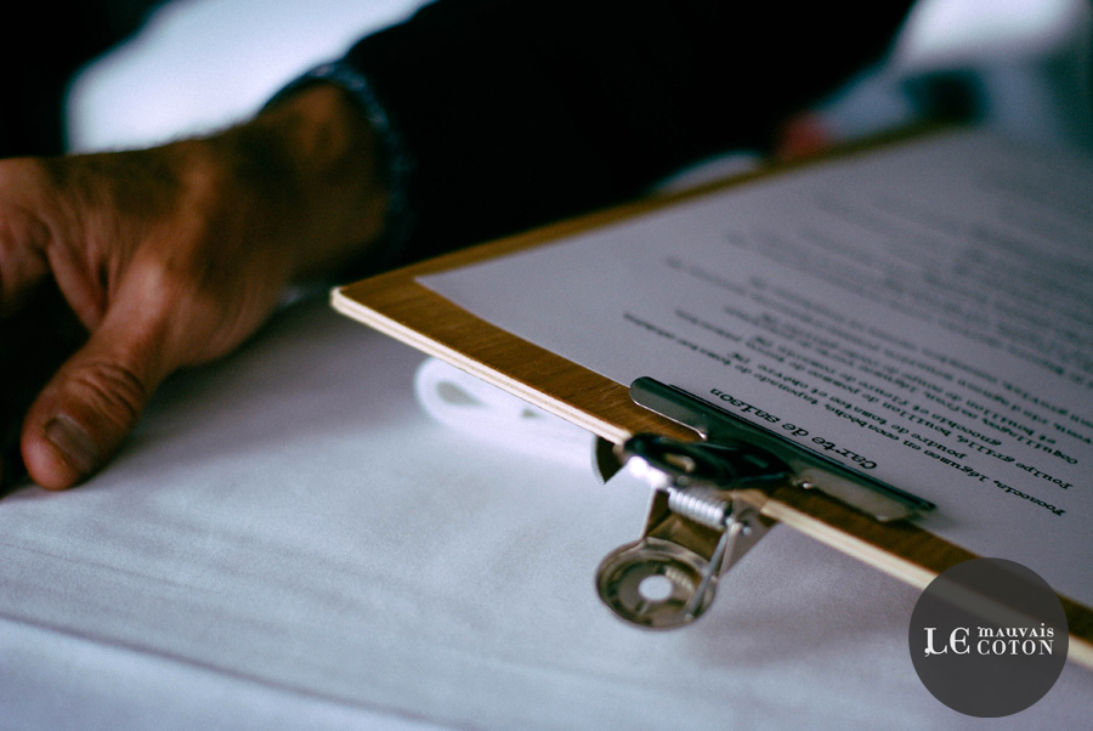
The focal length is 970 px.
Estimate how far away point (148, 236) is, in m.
0.29
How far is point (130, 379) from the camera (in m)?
0.27
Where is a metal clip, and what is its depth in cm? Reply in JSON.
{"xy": [711, 506], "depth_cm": 20.7}
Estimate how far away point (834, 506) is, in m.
0.21
